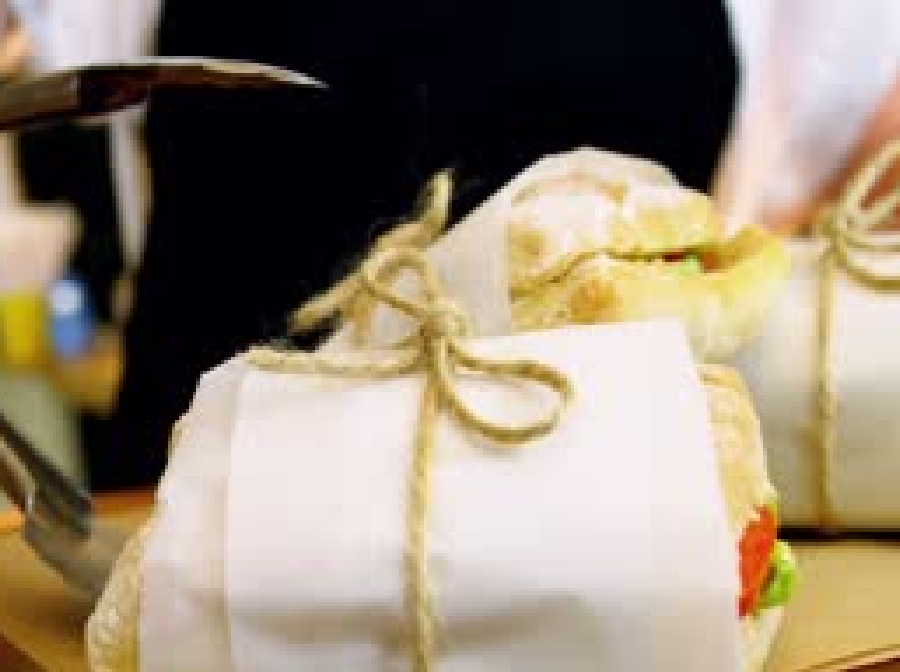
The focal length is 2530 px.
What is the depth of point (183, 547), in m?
0.602
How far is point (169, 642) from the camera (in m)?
0.599
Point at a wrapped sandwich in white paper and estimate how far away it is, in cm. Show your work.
Location: (460, 554)
Edges: (117, 568), (782, 561)
Size in the image = sqrt((782 - 117)^2 + (568 - 561)^2) = 665 px
Physical size ≈ 15.2 cm
Depth = focal length * physical size / size in the image = 2530 * 15.2 / 665 = 57.8 cm
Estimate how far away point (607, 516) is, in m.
0.568
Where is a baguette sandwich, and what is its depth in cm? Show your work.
Location: (740, 523)
Edges: (89, 642), (775, 509)
Size in the image = sqrt((775 - 89)^2 + (642 - 509)^2) = 699 px
Physical size ≈ 17.2 cm
Depth = focal length * physical size / size in the image = 2530 * 17.2 / 699 = 62.3 cm
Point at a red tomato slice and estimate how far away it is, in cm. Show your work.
Location: (754, 558)
Edges: (744, 614), (768, 509)
Size in the image = sqrt((768 - 744)^2 + (614 - 509)^2) = 108 px
Physical size ≈ 2.7 cm
Depth = focal length * physical size / size in the image = 2530 * 2.7 / 108 = 63.2 cm
